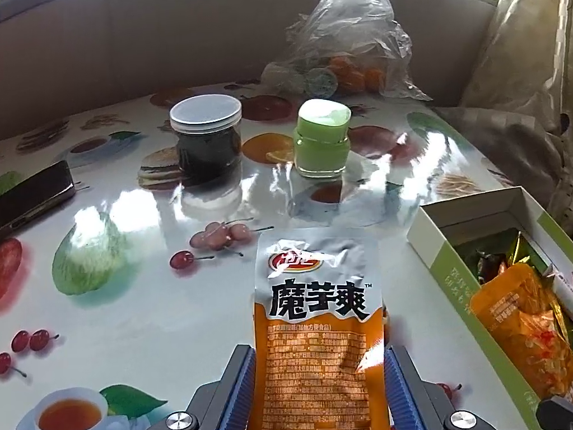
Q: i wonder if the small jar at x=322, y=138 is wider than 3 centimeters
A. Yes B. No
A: A
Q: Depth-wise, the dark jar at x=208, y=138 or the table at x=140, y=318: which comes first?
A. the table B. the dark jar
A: A
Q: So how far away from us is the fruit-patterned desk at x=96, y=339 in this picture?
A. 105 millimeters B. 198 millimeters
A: B
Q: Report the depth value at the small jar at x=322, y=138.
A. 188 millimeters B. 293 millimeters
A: B
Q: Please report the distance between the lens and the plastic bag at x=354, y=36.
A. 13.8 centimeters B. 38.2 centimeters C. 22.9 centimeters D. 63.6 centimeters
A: B
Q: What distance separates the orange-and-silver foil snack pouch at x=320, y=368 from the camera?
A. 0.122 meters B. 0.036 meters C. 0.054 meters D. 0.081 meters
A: A
